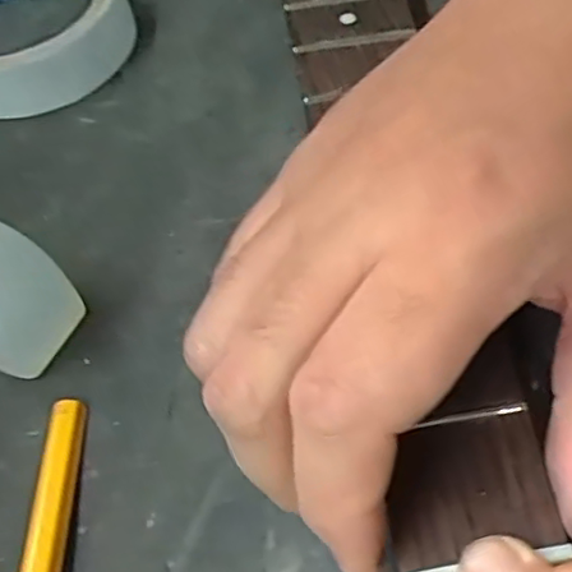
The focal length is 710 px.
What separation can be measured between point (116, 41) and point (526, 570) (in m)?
0.258

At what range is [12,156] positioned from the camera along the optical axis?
0.982ft

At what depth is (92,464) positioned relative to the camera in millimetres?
213

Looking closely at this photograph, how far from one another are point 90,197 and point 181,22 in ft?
0.320

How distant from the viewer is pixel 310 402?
0.451ft

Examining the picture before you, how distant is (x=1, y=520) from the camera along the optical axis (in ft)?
0.686

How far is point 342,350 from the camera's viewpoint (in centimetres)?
13.7

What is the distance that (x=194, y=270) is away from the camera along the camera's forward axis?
25.1 cm

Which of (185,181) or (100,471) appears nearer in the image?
(100,471)

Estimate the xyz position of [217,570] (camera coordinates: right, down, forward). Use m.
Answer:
(-0.018, 0.077, 0.190)

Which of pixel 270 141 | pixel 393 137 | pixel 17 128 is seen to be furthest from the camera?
pixel 17 128

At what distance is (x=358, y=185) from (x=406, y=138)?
0.017 metres

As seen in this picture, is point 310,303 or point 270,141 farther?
point 270,141

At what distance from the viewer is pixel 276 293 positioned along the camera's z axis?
0.149m

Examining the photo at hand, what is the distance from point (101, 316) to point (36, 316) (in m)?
0.026

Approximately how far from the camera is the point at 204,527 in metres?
0.198

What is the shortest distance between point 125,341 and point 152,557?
7.1 centimetres

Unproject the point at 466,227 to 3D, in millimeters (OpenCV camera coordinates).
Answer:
(36, -11, 140)

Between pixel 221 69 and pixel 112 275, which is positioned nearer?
pixel 112 275

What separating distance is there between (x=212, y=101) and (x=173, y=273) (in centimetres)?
8.6

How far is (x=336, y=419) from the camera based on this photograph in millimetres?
134

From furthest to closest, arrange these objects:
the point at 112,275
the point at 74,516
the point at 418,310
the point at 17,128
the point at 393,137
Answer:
the point at 17,128 → the point at 112,275 → the point at 74,516 → the point at 393,137 → the point at 418,310

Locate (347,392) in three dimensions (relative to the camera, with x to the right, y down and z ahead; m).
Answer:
(0.012, 0.020, 0.134)
